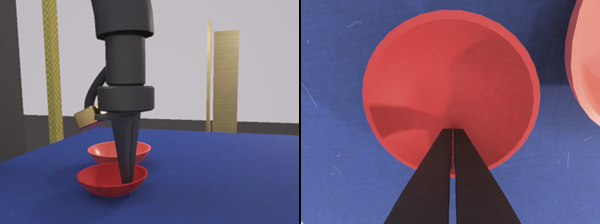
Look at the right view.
Prompt: Does the surface at (x=312, y=114) lie farther from the camera than the surface at (x=372, y=51)? (Y/N)
Response: Y

Prompt: Along the viewing direction, how far away is the bowl at (x=451, y=87)? I need it in mm.
Response: around 82 mm

Prompt: Check: the surface at (x=373, y=7) nearer than 56 mm to camera? (Y/N)
Response: N

Prompt: Can you measure the surface at (x=366, y=52) to the surface at (x=312, y=114)? I need it in mm.
Response: around 73 mm

Prompt: camera to the surface at (x=313, y=10) distance pls
I need it in mm.
Response: around 72 mm

Prompt: Please tell me the depth of the surface at (x=366, y=52) as seen from the camera. I need it in mm.
Response: around 80 mm

